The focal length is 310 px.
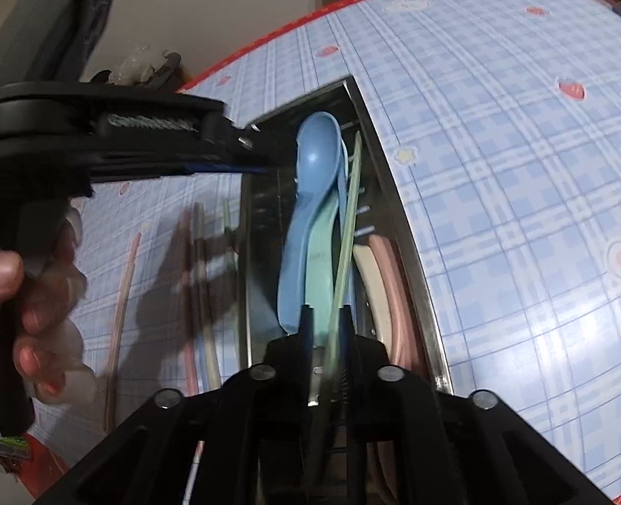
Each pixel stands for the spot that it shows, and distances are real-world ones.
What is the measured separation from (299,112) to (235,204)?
3.74 inches

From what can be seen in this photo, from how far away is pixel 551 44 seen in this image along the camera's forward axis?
174mm

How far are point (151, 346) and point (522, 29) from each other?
0.474 m

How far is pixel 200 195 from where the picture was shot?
29.4cm

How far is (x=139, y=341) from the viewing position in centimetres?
25.1

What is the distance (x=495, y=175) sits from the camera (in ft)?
0.537

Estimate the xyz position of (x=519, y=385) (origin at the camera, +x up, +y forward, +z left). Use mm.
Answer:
(-67, 115, -100)

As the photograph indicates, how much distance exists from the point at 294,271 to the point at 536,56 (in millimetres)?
280

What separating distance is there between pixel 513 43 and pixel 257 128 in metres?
0.258

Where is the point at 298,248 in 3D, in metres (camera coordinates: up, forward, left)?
(0.002, 0.179, 0.007)

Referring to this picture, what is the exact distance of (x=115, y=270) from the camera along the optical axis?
0.321 metres

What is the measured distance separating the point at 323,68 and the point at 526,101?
0.216 metres

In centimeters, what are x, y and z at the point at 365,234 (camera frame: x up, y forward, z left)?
(1.1, 18.4, -3.3)

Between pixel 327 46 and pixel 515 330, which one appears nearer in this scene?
pixel 515 330

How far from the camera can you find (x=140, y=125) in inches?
2.97

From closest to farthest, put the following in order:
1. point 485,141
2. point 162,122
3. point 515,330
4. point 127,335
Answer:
point 162,122 < point 515,330 < point 485,141 < point 127,335

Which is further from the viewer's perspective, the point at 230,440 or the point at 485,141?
the point at 485,141

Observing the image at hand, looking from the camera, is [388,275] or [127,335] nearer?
[388,275]

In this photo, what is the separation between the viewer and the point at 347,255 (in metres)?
0.168

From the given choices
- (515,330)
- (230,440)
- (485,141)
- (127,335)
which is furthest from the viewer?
(127,335)

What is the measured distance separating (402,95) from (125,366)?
0.354 meters

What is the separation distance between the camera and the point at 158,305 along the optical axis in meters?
0.256

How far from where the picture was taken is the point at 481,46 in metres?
0.211
